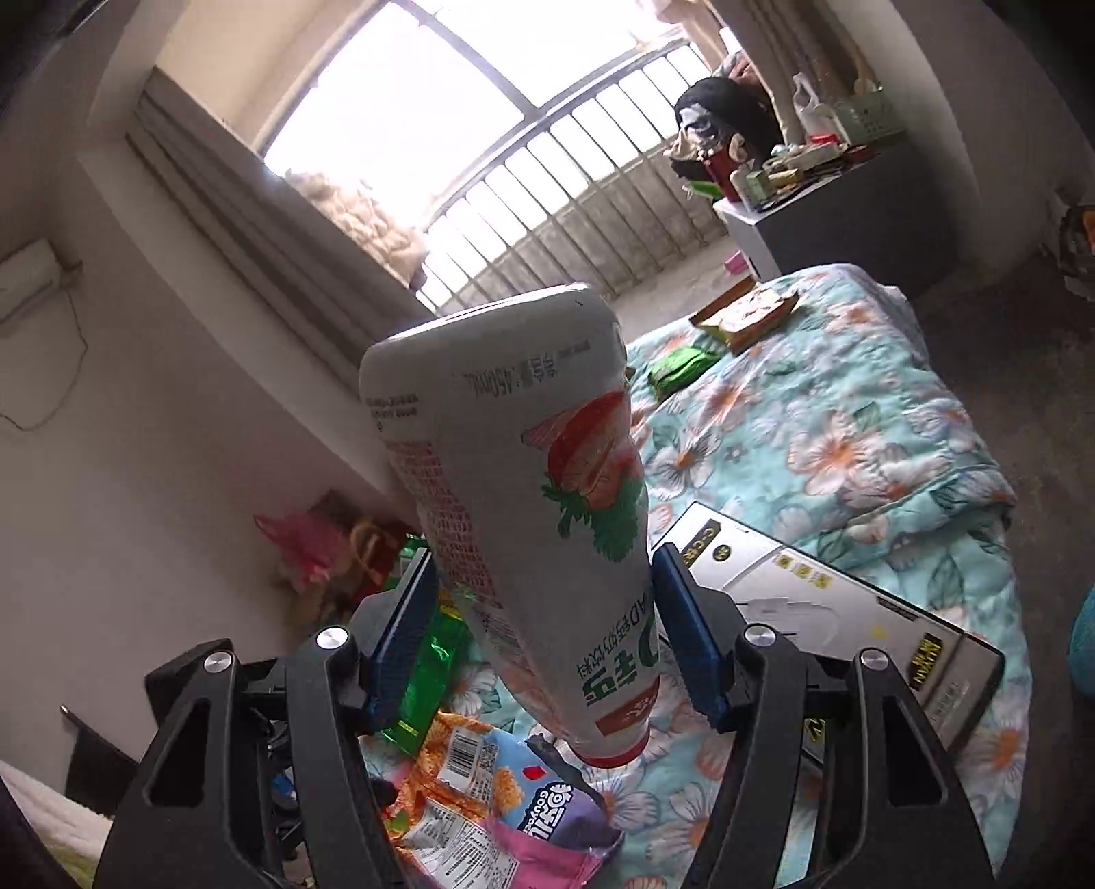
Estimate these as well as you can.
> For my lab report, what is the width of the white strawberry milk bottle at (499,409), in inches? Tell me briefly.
Roughly 2.1 inches.
